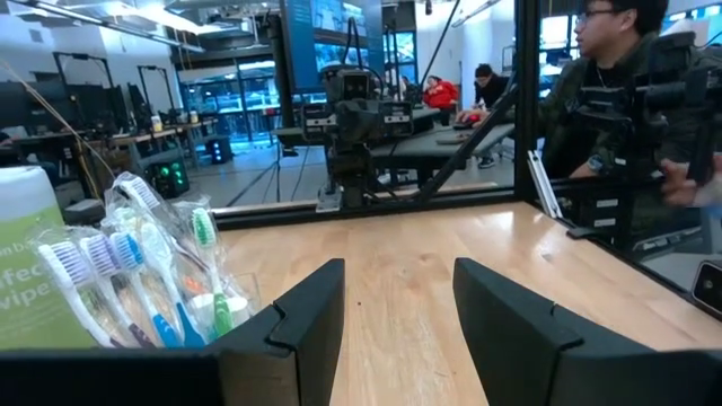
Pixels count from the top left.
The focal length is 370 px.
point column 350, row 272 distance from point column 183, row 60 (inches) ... 242.8
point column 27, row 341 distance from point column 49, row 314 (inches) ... 0.9
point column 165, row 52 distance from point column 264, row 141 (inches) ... 77.6
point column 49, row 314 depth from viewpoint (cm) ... 30.5
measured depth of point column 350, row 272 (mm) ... 533
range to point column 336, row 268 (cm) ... 9.7
